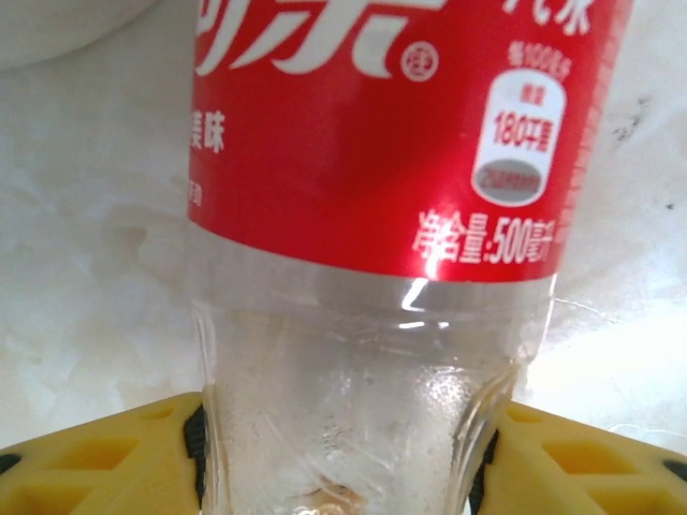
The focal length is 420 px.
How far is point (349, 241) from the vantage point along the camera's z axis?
0.062 m

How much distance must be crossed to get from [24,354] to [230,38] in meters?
0.131

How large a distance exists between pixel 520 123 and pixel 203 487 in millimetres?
89

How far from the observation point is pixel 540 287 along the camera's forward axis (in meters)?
0.098

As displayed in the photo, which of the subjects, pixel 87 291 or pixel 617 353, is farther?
pixel 87 291

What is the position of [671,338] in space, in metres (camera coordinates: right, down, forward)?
(0.080, 0.018, 0.099)

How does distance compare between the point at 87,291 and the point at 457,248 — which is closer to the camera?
the point at 457,248

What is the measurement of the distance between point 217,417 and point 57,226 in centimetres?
8.2

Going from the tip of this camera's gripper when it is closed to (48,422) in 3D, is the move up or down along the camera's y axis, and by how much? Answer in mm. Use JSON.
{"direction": "down", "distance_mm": 20}

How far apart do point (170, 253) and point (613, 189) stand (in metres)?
0.113

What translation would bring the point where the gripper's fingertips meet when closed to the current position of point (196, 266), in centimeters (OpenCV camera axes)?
(-3.8, -3.3, 1.9)

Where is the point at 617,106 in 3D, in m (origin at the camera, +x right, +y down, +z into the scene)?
(0.061, -0.034, 0.091)

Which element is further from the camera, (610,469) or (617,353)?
(617,353)

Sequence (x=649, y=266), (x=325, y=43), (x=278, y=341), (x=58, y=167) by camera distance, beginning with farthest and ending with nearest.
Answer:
(x=58, y=167) → (x=649, y=266) → (x=278, y=341) → (x=325, y=43)

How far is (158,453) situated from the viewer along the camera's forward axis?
66mm

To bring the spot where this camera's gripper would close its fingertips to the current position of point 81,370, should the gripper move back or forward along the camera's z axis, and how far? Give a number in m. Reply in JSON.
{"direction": "forward", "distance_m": 0.040}

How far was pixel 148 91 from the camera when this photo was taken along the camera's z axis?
0.357 ft

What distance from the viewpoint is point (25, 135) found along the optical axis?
0.388ft

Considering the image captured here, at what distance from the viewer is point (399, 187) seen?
2.33 inches

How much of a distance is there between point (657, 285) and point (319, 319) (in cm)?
8.2

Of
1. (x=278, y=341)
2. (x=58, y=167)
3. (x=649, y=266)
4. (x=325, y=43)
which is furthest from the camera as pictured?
(x=58, y=167)

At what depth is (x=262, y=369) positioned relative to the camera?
3.04 inches

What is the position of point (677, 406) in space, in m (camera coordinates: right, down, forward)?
(0.084, 0.036, 0.103)

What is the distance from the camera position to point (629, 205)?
95mm

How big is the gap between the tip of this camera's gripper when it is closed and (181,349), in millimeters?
57

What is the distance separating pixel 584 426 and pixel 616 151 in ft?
0.196

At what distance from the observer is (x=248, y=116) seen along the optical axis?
0.061 metres
